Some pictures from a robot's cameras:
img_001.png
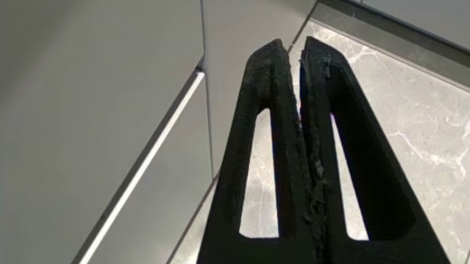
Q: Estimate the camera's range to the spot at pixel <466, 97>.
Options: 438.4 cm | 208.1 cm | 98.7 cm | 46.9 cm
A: 98.7 cm
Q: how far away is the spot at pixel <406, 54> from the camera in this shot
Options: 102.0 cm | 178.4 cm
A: 102.0 cm
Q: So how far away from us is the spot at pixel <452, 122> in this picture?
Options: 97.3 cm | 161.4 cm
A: 97.3 cm
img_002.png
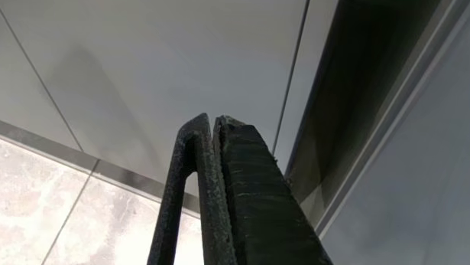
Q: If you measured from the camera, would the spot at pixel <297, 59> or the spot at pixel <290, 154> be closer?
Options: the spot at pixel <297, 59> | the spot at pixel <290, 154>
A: the spot at pixel <297, 59>
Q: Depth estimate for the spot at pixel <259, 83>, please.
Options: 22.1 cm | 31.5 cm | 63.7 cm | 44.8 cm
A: 44.8 cm
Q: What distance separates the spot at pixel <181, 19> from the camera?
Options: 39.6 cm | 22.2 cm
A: 39.6 cm
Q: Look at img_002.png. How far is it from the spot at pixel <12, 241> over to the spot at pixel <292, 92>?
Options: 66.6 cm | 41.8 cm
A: 66.6 cm
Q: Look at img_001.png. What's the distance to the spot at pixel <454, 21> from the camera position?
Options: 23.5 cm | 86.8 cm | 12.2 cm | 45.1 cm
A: 86.8 cm
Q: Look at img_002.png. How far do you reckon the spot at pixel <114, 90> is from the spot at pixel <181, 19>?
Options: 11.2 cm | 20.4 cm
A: 20.4 cm
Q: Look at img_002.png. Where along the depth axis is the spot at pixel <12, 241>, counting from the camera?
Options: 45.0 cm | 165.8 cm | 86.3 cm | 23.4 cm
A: 86.3 cm
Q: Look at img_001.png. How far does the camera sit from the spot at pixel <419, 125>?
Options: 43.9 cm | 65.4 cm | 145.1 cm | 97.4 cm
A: 97.4 cm
